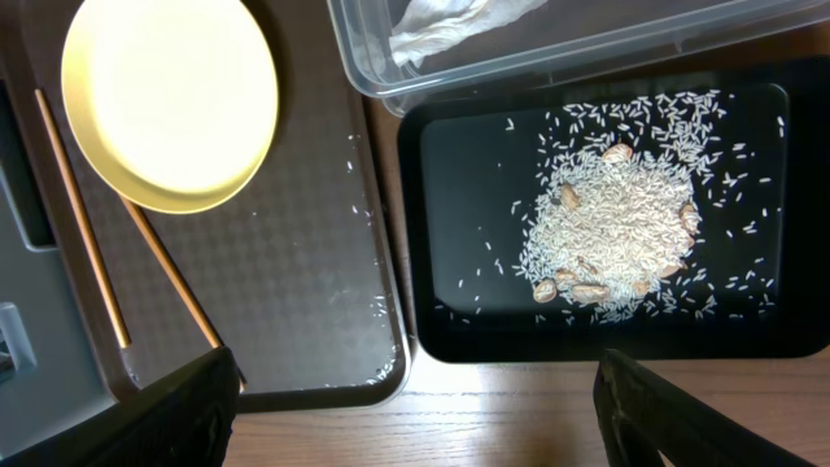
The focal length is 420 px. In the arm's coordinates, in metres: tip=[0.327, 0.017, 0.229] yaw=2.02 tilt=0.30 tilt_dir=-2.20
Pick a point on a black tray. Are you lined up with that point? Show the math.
Black tray: pixel (457, 203)
Going straight down, the gripper lands at: (458, 226)
Gap right in the picture ≈ -0.001 m
Gap up in the picture ≈ 0.018 m
Picture right, in the arm's axes = (cos(yaw), sin(yaw)) = (cos(2.02), sin(2.02)) = (-0.434, 0.901)
Picture up, in the arm's axes = (-sin(yaw), cos(yaw)) = (-0.901, -0.434)
Move = gap right × picture right + gap up × picture up = -0.001 × (-0.434, 0.901) + 0.018 × (-0.901, -0.434) = (-0.016, -0.009) m
Goal = tip + move = (0.327, 0.017) + (-0.016, -0.009) = (0.311, 0.008) m
Length of the move = √((-0.016)² + (-0.009)²) = 0.018 m
Lined up (within 0.02 m)? 0.018 < 0.02, so yes
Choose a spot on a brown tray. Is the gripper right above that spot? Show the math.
Brown tray: pixel (280, 257)
Going straight down, the gripper lands at: (458, 226)
Gap right in the picture ≈ -0.149 m
Gap up in the picture ≈ -0.030 m
Picture right, in the arm's axes = (cos(yaw), sin(yaw)) = (cos(2.02), sin(2.02)) = (-0.434, 0.901)
Picture up, in the arm's axes = (-sin(yaw), cos(yaw)) = (-0.901, -0.434)
Move = gap right × picture right + gap up × picture up = -0.149 × (-0.434, 0.901) + (-0.030) × (-0.901, -0.434) = (0.092, -0.121) m
Goal = tip + move = (0.327, 0.017) + (0.092, -0.121) = (0.419, -0.104) m
Length of the move = √(0.092² + (-0.121)²) = 0.152 m
Lined up (within 0.02 m)? 0.152 ≥ 0.02, so no
